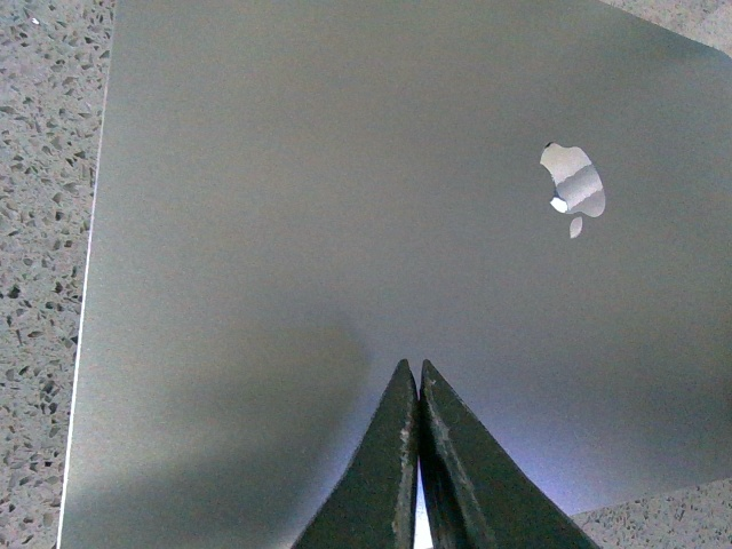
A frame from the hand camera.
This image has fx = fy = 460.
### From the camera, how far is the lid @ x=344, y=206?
Roughly 11.3 cm.

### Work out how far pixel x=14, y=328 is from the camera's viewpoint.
Depth: 10.6 cm.

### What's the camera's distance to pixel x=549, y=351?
The camera is 13.2 cm from pixel x=549, y=351.

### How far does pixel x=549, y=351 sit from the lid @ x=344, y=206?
Roughly 7.3 cm.

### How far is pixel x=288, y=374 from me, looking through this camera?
Close to 10.0 cm.

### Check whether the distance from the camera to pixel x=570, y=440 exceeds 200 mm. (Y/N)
N

